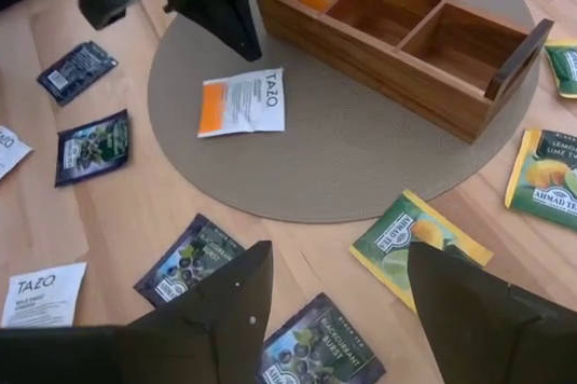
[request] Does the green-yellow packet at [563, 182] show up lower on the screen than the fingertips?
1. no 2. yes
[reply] 1. no
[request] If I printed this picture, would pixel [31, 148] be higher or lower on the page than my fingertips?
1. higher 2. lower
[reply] 1. higher
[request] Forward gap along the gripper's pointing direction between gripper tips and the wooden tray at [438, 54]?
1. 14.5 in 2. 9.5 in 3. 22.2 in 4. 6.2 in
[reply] 2. 9.5 in
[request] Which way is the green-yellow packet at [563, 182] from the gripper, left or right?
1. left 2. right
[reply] 2. right
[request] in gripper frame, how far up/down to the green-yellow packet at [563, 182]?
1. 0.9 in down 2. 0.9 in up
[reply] 1. 0.9 in down
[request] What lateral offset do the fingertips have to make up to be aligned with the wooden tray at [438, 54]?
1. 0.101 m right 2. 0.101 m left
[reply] 1. 0.101 m right
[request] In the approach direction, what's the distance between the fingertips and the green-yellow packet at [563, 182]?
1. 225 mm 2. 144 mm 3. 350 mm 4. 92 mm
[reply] 2. 144 mm
